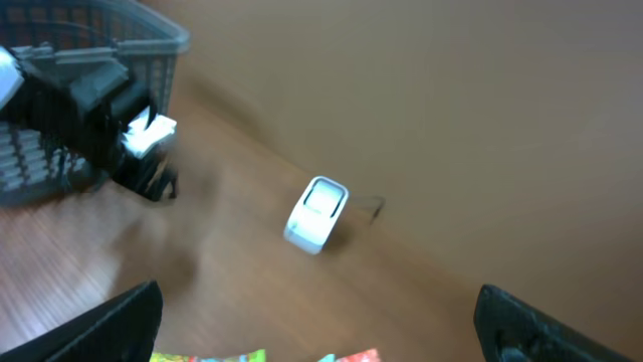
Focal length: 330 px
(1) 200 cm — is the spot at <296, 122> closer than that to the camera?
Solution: yes
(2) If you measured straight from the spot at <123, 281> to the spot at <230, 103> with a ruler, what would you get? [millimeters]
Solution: 555 mm
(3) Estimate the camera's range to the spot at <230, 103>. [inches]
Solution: 36.1 in
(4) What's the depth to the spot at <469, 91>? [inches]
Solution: 23.3 in
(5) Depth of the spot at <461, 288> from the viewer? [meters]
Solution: 0.729 m
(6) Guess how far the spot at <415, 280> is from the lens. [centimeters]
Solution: 70.9 cm
